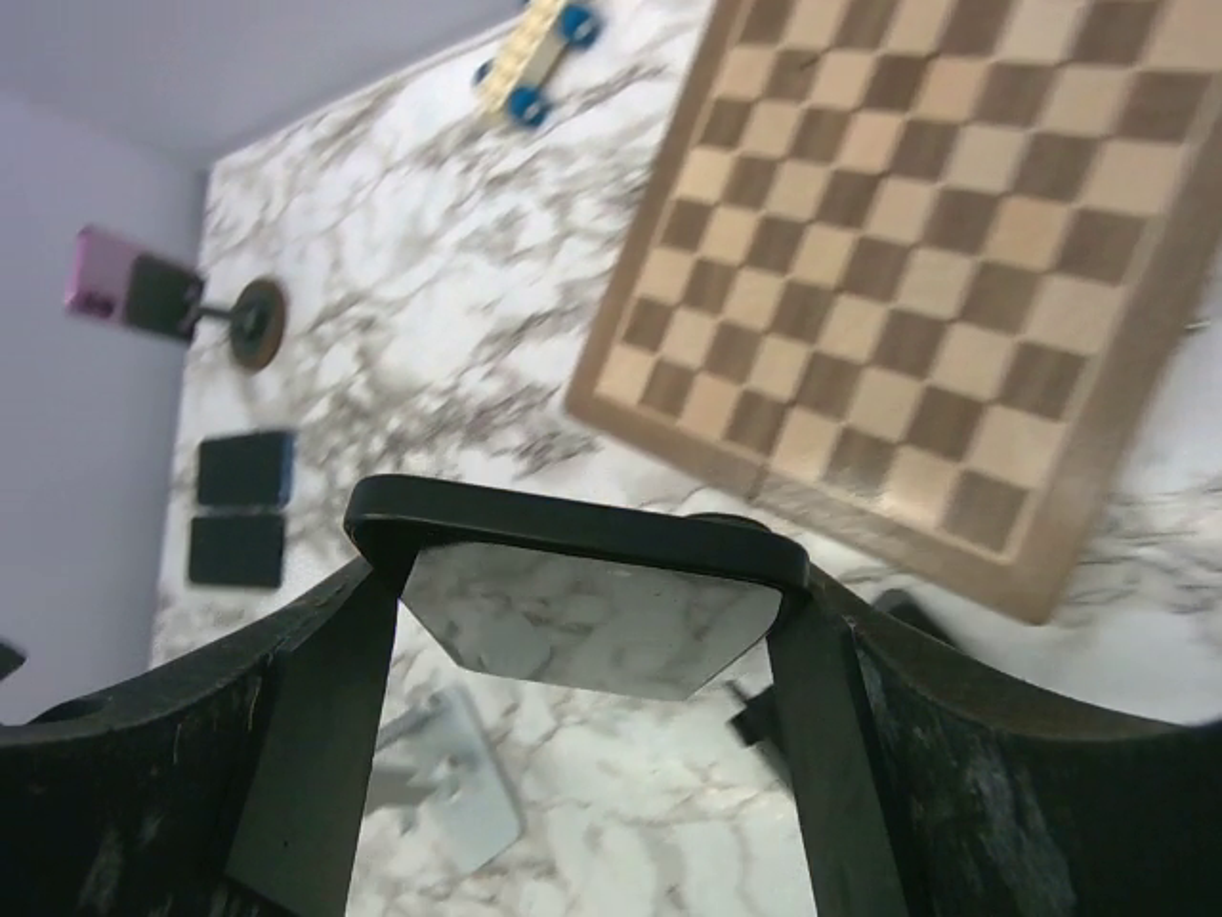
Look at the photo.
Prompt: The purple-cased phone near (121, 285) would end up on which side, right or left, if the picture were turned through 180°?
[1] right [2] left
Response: 1

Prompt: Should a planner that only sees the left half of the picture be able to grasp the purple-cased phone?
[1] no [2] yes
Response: 2

